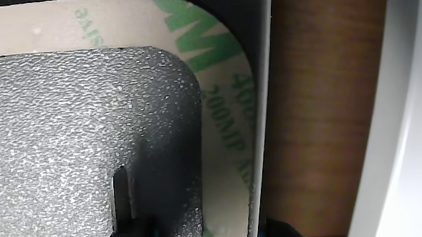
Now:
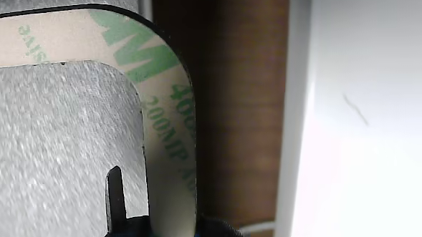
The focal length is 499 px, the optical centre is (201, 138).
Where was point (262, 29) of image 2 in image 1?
[324, 43]
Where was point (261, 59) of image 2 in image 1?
[321, 73]
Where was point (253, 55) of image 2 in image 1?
[313, 69]
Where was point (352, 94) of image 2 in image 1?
out of view
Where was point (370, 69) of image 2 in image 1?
out of view
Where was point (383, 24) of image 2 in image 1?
out of view
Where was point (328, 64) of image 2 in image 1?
out of view
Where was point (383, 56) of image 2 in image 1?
out of view
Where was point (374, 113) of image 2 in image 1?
out of view
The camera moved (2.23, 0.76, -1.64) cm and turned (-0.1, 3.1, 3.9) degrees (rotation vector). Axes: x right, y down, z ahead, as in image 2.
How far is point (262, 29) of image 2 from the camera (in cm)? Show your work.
Same point in image 1: (324, 43)
Lens distortion: too large to triangulate
Estimated depth ~ 40.7 cm
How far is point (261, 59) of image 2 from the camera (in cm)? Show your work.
Same point in image 1: (321, 73)
Lens distortion: too large to triangulate
Estimated depth ~ 41.9 cm
